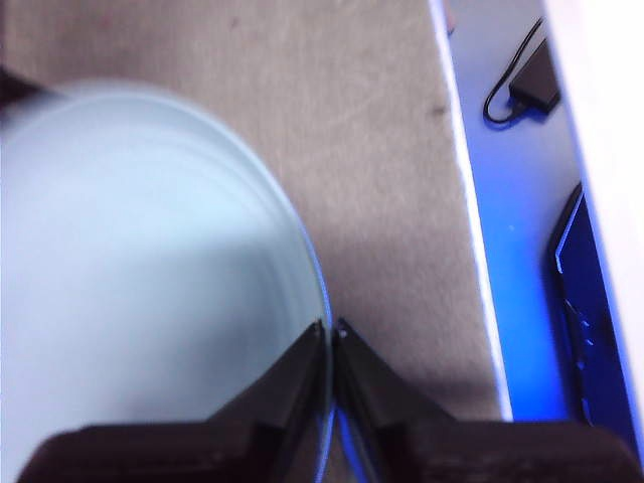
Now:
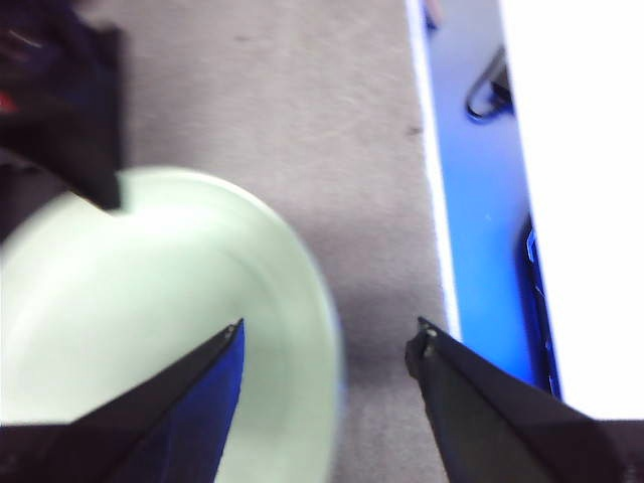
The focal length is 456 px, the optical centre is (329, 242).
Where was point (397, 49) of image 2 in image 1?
[415, 18]
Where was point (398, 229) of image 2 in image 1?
[423, 228]
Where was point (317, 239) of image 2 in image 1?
[325, 243]
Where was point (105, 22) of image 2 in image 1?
[92, 16]
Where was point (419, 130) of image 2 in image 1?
[444, 110]
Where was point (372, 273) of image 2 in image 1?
[392, 281]
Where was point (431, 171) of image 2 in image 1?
[460, 156]
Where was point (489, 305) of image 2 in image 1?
[516, 321]
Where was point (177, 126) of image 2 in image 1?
hidden
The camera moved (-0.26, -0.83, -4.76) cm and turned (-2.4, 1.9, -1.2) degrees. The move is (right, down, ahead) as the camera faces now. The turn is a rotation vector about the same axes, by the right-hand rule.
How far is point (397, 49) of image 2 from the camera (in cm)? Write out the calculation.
In image 1: (415, 18)
Lens distortion: small
Corrected for the turn = (415, 18) rotated by (2.4, -1.9, 1.2) degrees = (406, -3)
Parallax in y = -3 - 49 = -52 px
Pixels from centre = -3 - 242 = -245 px
Depth = (focal length * move down - pixels from centre * move ahead) / parallax = (456 * (-0.83) - (-245) * (-4.76)) / (-52) = (-378.48 - 1166.2) / (-52) = -1544.68 / (-52) = 29.7 cm
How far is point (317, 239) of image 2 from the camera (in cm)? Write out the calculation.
In image 1: (325, 243)
Lens distortion: small
Corrected for the turn = (325, 243) rotated by (2.4, -1.9, 1.2) degrees = (310, 224)
Parallax in y = 224 - 239 = -15 px
Pixels from centre = 224 - 242 = -18 px
Depth = (focal length * move down - pixels from centre * move ahead) / parallax = (456 * (-0.83) - (-18) * (-4.76)) / (-15) = (-378.48 - 85.68) / (-15) = -464.16 / (-15) = 30.9 cm
